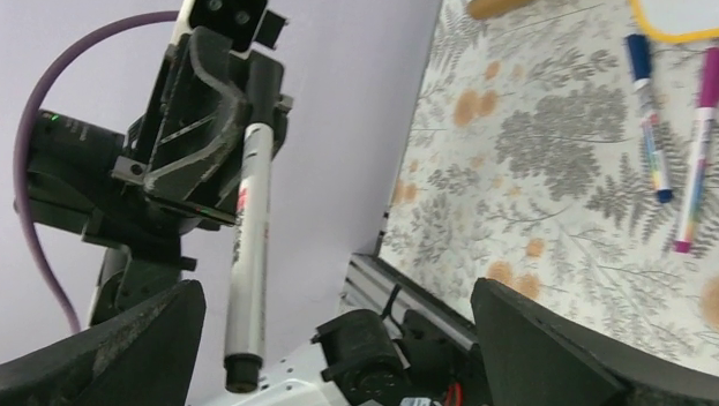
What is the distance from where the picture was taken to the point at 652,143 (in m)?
0.38

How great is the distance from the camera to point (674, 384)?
0.236 feet

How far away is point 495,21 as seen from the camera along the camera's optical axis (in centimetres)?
59.3

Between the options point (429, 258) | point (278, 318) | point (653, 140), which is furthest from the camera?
point (278, 318)

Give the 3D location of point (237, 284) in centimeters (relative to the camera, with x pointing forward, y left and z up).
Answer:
(13.9, 3.5, -2.3)

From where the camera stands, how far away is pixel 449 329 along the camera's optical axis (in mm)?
557

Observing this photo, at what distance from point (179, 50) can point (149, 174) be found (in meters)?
0.08

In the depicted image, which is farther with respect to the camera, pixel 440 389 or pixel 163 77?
pixel 440 389

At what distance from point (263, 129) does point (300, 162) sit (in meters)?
0.57

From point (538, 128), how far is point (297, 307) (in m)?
0.49

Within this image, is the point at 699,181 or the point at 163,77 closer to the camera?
the point at 163,77

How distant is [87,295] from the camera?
2.221 feet

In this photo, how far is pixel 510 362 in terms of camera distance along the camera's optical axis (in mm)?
120

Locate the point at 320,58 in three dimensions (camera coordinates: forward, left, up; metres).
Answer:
(0.748, 0.059, 0.213)

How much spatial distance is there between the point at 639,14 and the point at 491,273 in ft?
0.88

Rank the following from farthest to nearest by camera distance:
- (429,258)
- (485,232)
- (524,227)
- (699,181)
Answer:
(429,258) → (485,232) → (524,227) → (699,181)

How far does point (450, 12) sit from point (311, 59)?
20.6 centimetres

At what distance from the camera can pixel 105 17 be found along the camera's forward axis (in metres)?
0.63

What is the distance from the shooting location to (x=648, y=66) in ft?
1.31

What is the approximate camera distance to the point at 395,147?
78.3 cm

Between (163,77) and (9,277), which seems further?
(9,277)

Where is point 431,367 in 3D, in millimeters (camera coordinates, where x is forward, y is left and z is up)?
(512, -74, -171)

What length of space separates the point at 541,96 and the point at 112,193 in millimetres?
399
